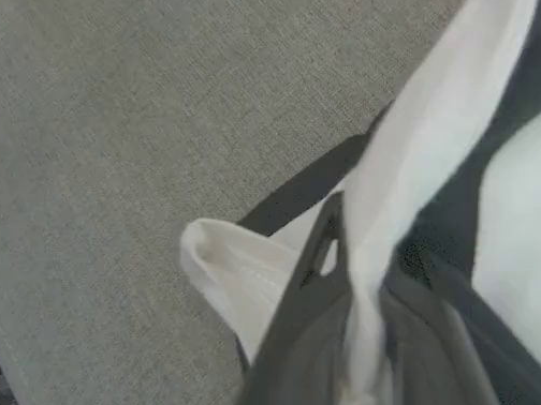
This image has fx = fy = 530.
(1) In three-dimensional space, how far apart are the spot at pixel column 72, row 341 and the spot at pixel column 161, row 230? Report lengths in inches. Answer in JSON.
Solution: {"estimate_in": 2.1}
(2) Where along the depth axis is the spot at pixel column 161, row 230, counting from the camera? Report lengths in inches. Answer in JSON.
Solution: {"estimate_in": 8.5}
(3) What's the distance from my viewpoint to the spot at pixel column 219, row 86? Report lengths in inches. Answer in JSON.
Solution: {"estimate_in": 8.5}
